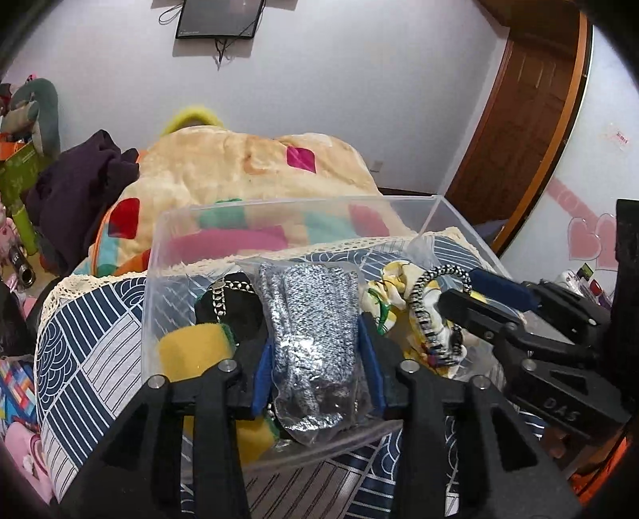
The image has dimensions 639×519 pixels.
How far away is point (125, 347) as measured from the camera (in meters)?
0.13

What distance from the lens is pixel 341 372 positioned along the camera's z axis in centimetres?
8.6

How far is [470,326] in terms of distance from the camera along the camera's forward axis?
105mm

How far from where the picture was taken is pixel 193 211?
144mm

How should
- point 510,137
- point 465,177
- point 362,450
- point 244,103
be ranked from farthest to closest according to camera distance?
point 465,177
point 510,137
point 244,103
point 362,450

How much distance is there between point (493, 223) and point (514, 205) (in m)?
0.29

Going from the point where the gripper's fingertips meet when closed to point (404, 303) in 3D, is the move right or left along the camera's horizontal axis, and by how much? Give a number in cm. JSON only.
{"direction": "right", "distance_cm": 4.9}

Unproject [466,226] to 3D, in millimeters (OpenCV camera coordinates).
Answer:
(134, -28, 194)

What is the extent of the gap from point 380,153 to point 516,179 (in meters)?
1.11

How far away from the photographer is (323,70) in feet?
3.49

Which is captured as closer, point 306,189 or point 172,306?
point 172,306

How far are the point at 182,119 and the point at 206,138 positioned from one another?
2.434ft

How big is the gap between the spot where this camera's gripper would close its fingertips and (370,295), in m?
0.03

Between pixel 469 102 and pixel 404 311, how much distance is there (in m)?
2.24

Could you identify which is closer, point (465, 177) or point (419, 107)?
point (419, 107)

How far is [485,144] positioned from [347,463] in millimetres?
2270

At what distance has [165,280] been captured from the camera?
12.4cm

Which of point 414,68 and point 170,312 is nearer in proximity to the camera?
point 170,312

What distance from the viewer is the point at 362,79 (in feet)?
3.82

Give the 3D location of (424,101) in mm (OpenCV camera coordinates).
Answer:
(750, -1120, 1379)

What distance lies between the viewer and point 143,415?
0.151ft

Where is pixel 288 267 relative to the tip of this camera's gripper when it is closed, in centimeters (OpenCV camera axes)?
(-1.3, -3.0, -2.2)

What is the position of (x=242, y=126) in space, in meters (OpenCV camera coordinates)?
(-0.421, -0.715, 1.158)

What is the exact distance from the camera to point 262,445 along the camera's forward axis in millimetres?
69

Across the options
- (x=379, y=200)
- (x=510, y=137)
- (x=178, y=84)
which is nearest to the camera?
(x=379, y=200)

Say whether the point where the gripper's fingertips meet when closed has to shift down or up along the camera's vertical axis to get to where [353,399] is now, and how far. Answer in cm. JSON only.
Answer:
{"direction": "down", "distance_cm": 2.1}

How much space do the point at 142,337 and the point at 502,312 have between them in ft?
0.57
